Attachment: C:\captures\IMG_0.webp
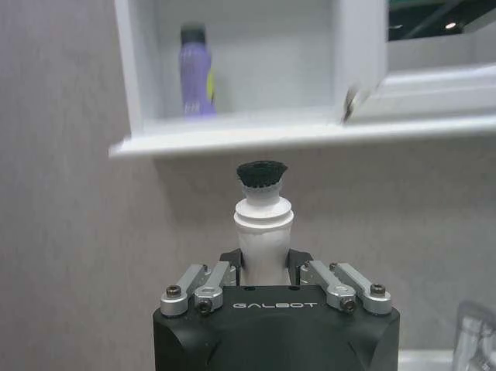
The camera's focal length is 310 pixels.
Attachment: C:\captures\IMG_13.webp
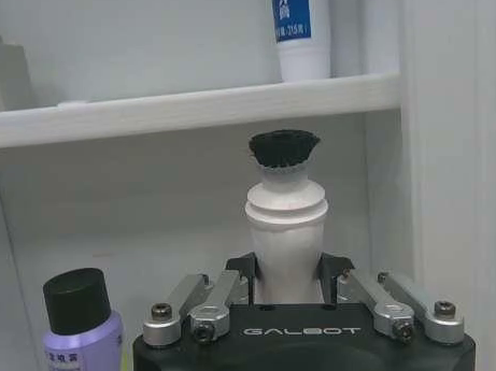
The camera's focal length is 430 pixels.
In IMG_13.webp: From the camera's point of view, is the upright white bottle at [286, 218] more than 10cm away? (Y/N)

Y

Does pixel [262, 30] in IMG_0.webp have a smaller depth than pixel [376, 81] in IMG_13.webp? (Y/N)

N

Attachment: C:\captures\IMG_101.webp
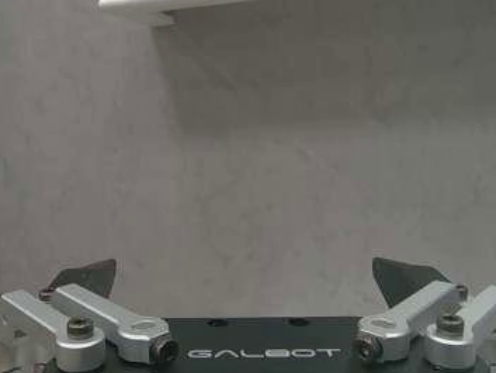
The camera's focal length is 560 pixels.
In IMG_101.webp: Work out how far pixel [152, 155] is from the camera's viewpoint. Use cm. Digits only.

62.4

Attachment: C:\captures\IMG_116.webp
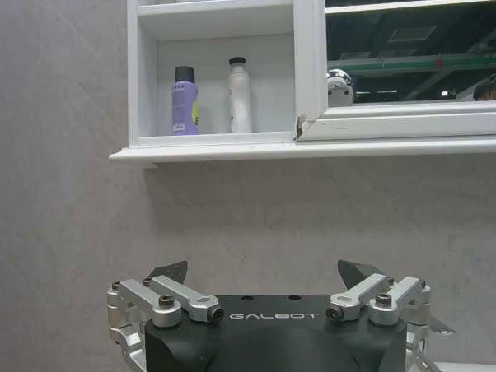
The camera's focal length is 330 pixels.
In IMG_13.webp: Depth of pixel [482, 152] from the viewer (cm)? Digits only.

17.8

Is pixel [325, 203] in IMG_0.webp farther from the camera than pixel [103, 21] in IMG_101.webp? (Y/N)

N

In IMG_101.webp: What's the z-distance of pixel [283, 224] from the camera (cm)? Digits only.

60.9

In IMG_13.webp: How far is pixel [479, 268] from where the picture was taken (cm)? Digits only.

18.8

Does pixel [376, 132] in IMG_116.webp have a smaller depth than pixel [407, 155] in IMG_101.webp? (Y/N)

Y

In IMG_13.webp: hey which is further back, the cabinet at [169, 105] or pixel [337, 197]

pixel [337, 197]

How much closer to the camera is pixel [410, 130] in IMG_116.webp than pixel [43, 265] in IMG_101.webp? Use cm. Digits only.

21.1

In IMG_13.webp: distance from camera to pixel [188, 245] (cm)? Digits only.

30.5

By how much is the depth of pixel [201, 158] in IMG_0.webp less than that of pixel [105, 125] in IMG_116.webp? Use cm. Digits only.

14.3

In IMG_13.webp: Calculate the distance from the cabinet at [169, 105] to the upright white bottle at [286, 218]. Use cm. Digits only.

8.1

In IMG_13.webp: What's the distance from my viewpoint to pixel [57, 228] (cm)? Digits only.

30.3

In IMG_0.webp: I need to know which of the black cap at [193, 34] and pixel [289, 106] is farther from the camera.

pixel [289, 106]

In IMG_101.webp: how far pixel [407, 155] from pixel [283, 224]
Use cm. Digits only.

15.0

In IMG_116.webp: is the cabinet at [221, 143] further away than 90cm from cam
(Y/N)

N

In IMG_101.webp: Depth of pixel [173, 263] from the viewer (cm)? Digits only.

64.2

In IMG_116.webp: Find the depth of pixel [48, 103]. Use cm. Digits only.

64.1

